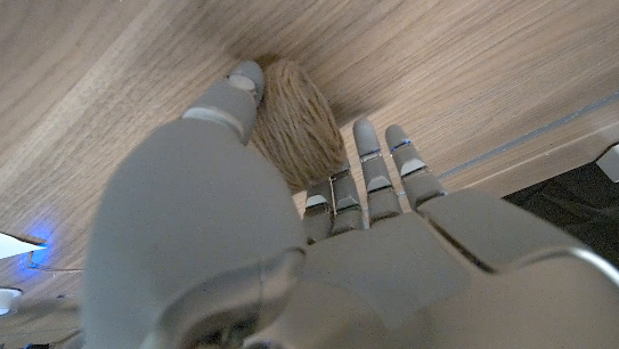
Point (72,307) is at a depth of 45.4 centimeters.
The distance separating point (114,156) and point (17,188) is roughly 7.8 centimeters.
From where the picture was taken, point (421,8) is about 14.8 centimeters away.
